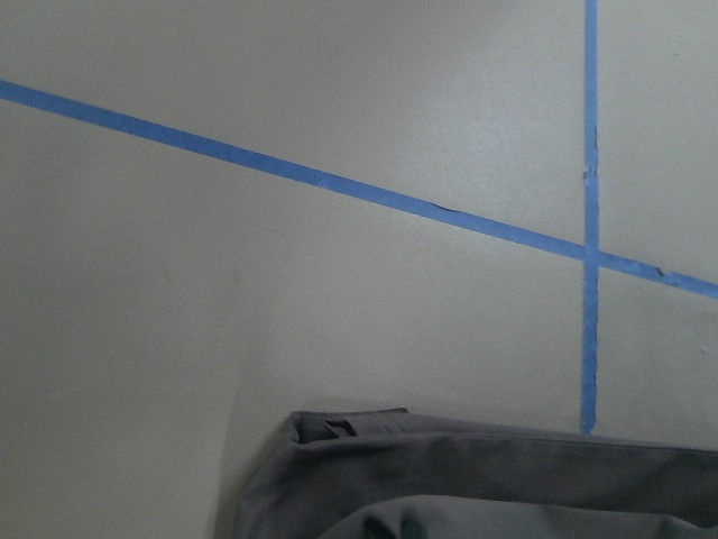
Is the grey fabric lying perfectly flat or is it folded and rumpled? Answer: Folded and rumpled
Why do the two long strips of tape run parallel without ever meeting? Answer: They aren't parallel; the two strips cross each other on the right side of the photo.
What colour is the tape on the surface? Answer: Blue
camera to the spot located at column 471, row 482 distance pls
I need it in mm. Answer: Approximately 260 millimetres.
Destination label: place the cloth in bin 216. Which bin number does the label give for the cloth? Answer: The label says the cloth goes in bin 216.
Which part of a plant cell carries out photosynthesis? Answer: The chloroplast
